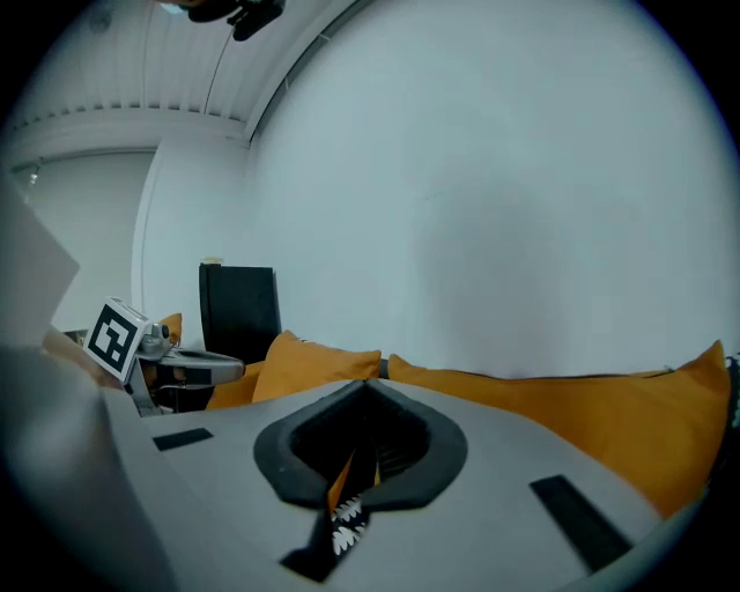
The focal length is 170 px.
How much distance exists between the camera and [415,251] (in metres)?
0.382

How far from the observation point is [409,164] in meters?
0.366

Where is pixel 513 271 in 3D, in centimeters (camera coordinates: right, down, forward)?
(25.4, -3.9, 25.4)

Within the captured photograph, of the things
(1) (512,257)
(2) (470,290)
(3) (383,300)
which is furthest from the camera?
(3) (383,300)

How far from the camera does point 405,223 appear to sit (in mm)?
392

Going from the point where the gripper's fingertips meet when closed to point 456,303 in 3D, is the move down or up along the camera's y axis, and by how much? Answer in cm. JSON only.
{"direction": "up", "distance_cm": 3.2}

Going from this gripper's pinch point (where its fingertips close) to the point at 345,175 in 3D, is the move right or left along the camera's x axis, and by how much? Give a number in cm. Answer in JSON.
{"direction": "left", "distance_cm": 7.0}

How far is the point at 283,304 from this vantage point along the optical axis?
0.907 m

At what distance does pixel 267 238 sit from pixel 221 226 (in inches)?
33.75

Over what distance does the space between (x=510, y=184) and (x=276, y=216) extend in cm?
106.8

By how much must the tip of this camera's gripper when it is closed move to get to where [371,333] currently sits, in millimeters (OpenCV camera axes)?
(17, 61, 382)

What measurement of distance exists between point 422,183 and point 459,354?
383 millimetres

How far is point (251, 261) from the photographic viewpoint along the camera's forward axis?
129.5cm

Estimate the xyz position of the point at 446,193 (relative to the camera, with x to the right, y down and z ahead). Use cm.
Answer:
(16.4, -20.8, 32.0)

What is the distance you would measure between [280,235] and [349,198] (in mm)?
562

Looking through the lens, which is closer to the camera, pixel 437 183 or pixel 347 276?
pixel 437 183

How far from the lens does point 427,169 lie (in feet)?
1.114

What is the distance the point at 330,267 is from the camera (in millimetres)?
597

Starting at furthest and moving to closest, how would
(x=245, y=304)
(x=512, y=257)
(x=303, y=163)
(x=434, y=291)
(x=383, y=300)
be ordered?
(x=245, y=304)
(x=303, y=163)
(x=383, y=300)
(x=434, y=291)
(x=512, y=257)

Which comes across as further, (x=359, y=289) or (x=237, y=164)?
(x=237, y=164)

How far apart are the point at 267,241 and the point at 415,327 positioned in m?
1.063

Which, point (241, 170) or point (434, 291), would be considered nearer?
point (434, 291)

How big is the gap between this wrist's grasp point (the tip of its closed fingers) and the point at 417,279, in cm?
31.2

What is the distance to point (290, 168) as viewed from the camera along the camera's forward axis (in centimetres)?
79.5

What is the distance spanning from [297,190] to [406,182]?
60.3cm

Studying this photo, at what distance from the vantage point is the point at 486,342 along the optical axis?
0.292 metres

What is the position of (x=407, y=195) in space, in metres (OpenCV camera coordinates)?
(0.093, -0.231, 0.381)
